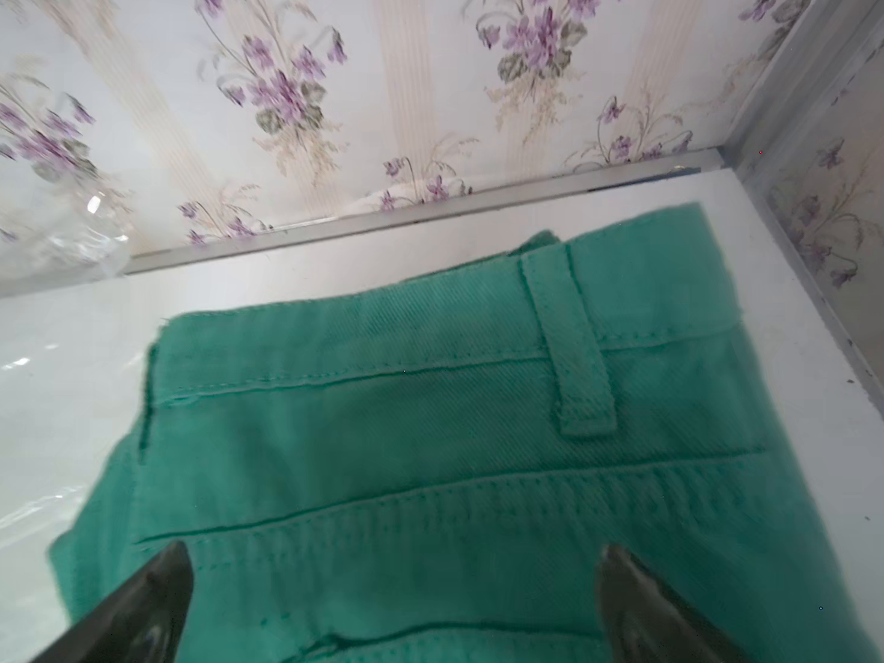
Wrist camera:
Sideways distance, fingertips to the teal green trousers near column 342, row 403 (cm)? left: 1.7
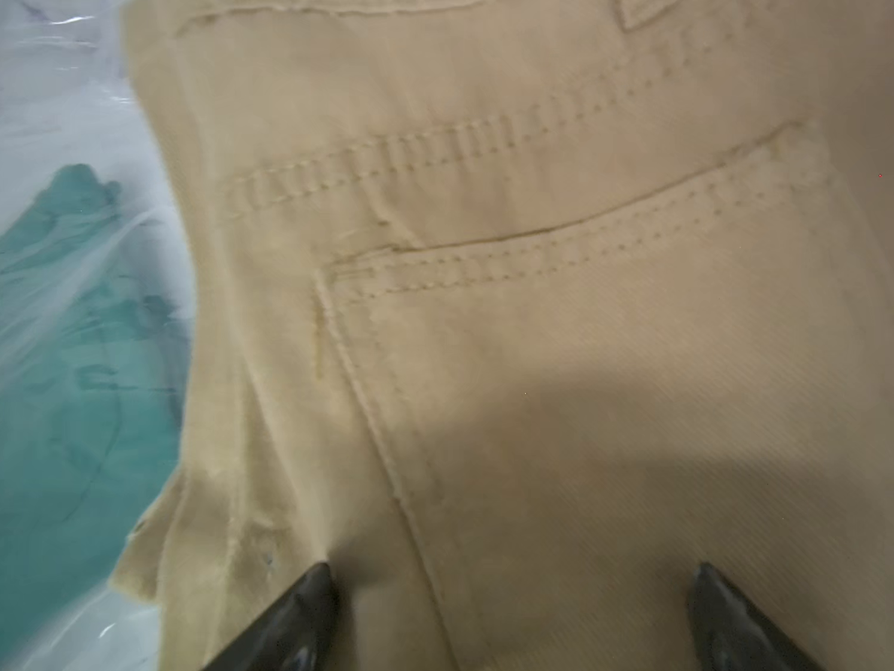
Sideways distance, fingertips to the tan trousers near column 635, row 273 (cm)? right: 3.0
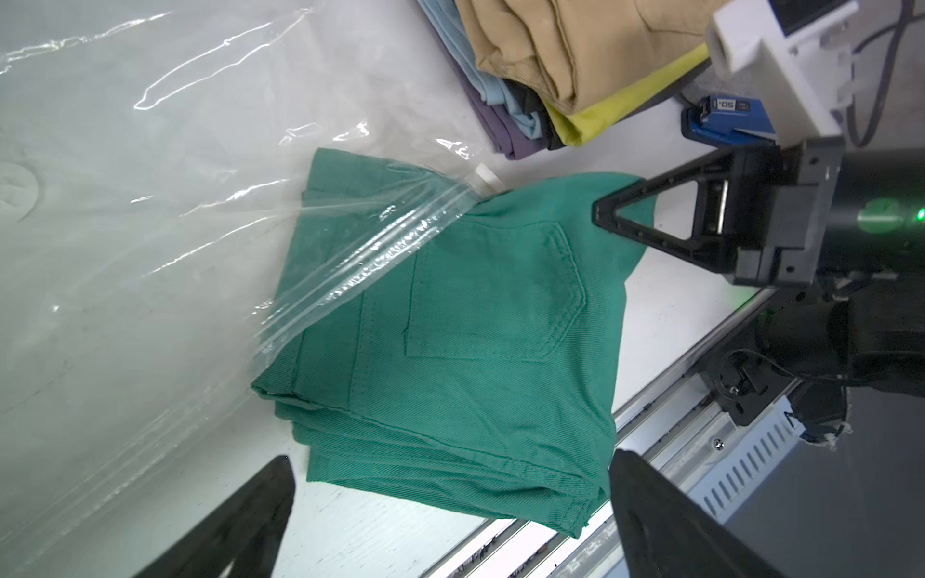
Sideways distance, fingertips to the cloth near column 576, row 49 (cm)? right: 8.7
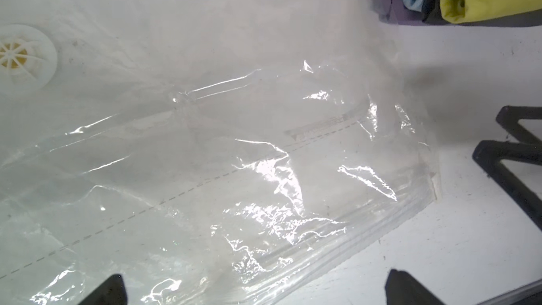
Sideways distance, fingertips to the round white valve (cm)? left: 19.9
